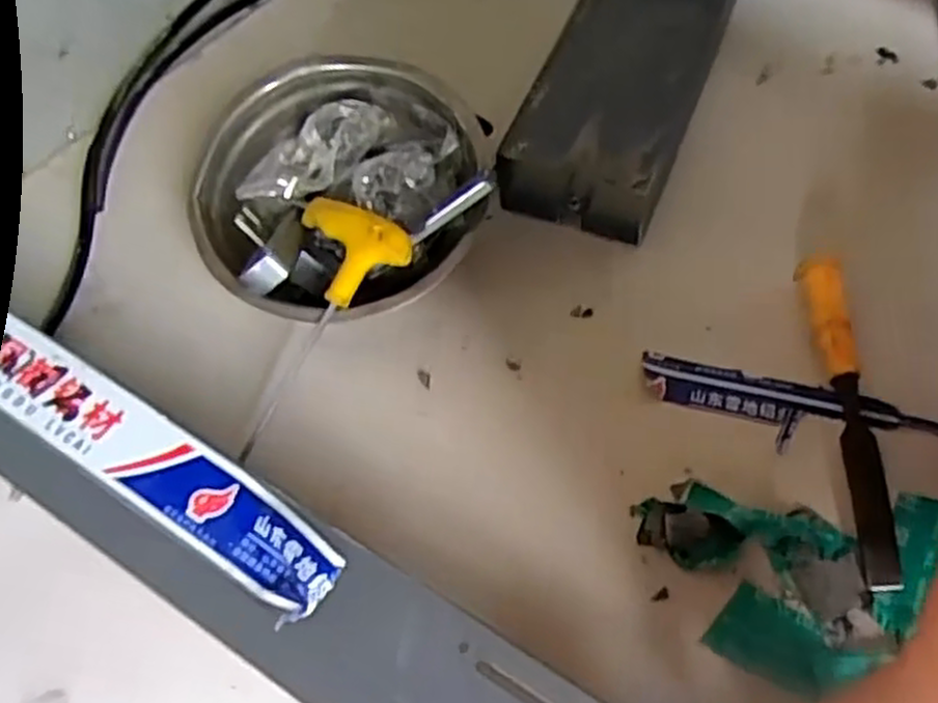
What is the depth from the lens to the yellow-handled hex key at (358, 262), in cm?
48.7
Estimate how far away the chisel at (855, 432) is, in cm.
46.8
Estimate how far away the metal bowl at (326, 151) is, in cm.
52.2
